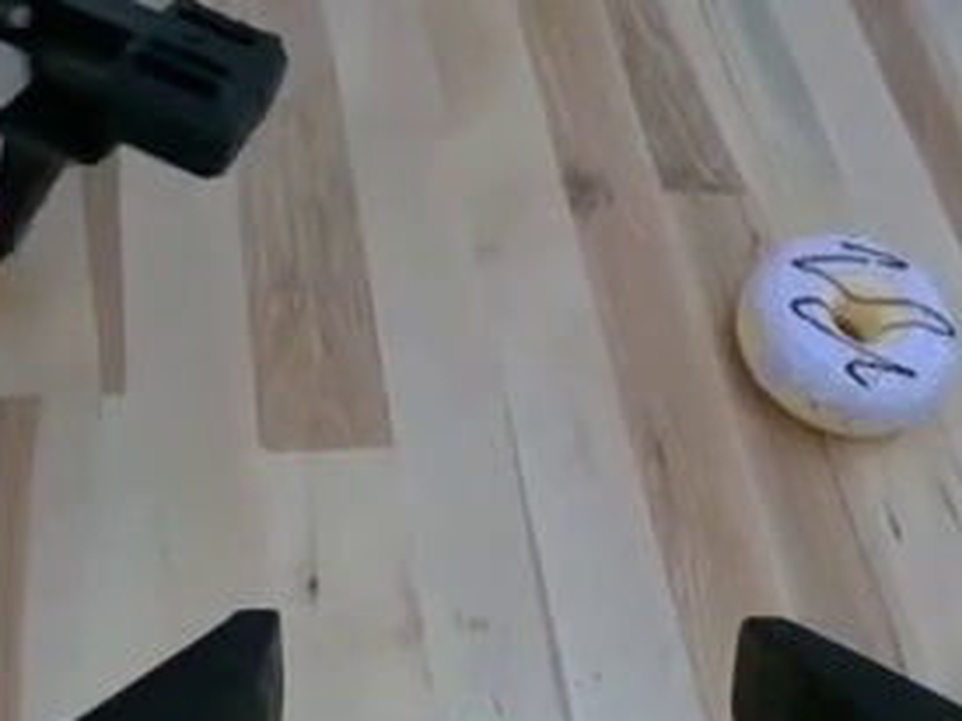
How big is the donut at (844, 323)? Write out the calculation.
Real size ≈ 8.1 cm
Edge pixels: (745, 285), (945, 385)
Apparent size = sqrt((945 - 745)^2 + (385 - 285)^2) = 224 px
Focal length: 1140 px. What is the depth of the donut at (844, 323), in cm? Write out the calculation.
Depth = focal length * real size / apparent size = 1140 * 8.1 / 224 = 41.2 cm
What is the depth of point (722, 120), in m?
0.505
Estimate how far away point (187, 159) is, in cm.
29.5
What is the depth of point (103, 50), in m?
0.298
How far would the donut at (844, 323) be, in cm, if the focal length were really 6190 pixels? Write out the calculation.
Depth = focal length * real size / apparent size = 6190 * 8.1 / 224 = 223.8 cm
